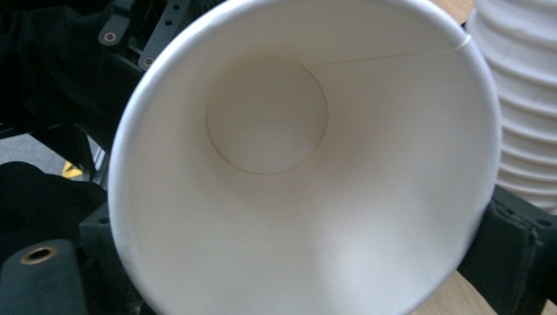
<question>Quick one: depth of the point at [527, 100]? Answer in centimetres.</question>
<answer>About 11.1 centimetres.</answer>
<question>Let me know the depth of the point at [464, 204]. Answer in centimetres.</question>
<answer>Estimated at 7.1 centimetres.</answer>
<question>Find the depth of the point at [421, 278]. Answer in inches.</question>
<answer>Looks like 3.0 inches.</answer>
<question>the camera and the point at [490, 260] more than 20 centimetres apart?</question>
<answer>No</answer>
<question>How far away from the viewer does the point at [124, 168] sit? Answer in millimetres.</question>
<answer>Approximately 51 millimetres.</answer>
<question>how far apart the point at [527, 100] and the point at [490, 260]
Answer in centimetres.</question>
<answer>It comes to 7.9 centimetres.</answer>
